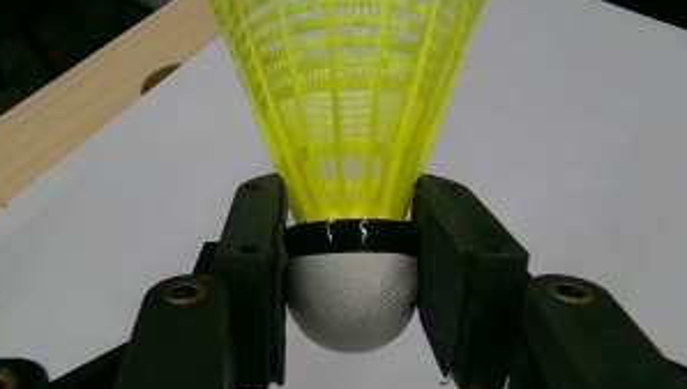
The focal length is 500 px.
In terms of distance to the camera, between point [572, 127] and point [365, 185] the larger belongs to point [572, 127].
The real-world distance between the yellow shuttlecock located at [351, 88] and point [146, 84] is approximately 13.6 in.
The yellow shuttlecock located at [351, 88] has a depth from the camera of 3.2 in.
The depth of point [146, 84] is 15.1 in.
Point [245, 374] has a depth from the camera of 3.0 in.
